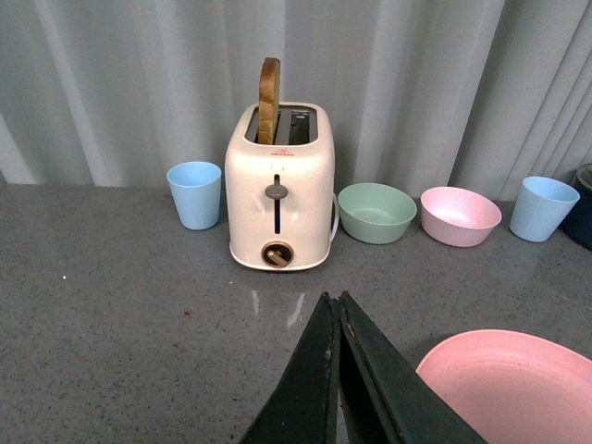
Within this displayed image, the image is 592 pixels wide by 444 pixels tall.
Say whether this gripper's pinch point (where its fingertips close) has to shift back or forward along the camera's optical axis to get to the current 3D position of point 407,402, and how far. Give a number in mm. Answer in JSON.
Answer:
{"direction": "back", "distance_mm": 39}

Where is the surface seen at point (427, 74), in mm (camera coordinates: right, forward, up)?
(202, 561, 234)

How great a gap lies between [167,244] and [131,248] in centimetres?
5.0

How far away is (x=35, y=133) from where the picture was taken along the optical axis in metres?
0.62

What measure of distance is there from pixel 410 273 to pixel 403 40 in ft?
1.10

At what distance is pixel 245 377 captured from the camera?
14.19 inches

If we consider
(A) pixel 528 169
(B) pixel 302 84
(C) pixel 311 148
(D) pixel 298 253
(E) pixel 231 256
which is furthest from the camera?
(A) pixel 528 169

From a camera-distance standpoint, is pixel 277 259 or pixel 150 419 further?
pixel 277 259

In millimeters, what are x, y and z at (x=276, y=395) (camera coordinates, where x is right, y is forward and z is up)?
(-3, 64, -29)

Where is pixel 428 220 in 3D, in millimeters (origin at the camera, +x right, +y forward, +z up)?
(202, 562, 11)

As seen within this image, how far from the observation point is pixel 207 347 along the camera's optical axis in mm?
389

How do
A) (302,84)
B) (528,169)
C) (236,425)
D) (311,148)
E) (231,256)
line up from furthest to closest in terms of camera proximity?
1. (528,169)
2. (302,84)
3. (231,256)
4. (311,148)
5. (236,425)

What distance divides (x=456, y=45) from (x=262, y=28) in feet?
0.90

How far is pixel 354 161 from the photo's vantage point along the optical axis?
63.3 centimetres

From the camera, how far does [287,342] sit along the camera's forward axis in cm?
39.9

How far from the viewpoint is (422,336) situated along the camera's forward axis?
413 millimetres

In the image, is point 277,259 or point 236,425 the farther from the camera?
point 277,259

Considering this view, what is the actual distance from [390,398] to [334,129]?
604 mm

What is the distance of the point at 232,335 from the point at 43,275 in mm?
269

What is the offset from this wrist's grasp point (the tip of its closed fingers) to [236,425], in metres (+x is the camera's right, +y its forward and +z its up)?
(-0.061, 0.219, -0.152)

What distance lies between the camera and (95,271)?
0.48 metres

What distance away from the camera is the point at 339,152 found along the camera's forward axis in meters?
0.65

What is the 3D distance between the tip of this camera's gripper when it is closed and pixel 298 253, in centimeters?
35.2

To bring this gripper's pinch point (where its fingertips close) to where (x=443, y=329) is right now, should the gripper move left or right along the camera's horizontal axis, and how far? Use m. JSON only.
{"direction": "right", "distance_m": 0.161}

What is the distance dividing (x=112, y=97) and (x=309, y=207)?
0.39 meters

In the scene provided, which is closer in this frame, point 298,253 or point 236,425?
point 236,425

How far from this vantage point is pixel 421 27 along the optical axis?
53.2 cm
